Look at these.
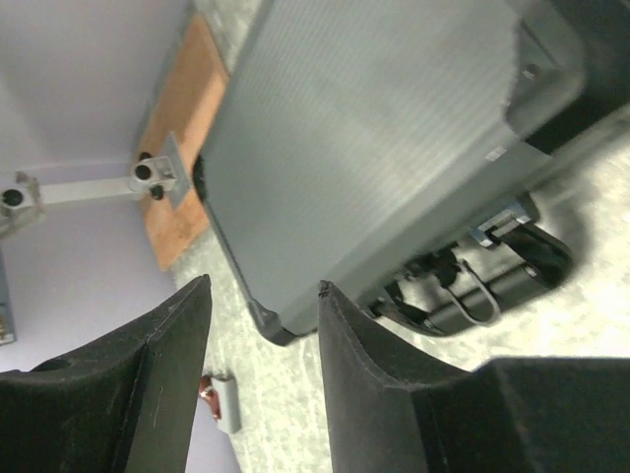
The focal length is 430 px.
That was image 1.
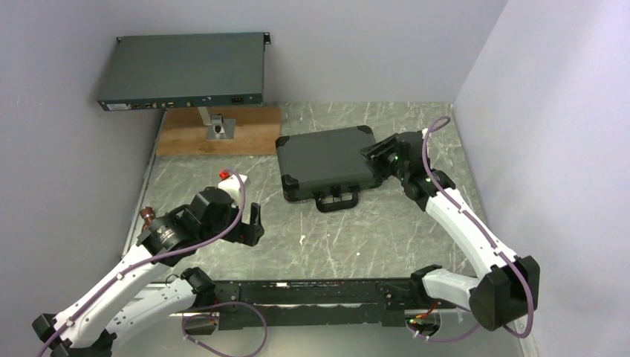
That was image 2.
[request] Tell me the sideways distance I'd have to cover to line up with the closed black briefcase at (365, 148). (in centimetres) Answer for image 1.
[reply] To be in line with the closed black briefcase at (365, 148), the fingertips should slide 5.6 centimeters right.
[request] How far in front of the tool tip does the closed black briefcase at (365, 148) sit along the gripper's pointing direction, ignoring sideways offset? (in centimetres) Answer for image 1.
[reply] The remaining forward travel before the fingers are even with the closed black briefcase at (365, 148) is 11.6 centimeters.
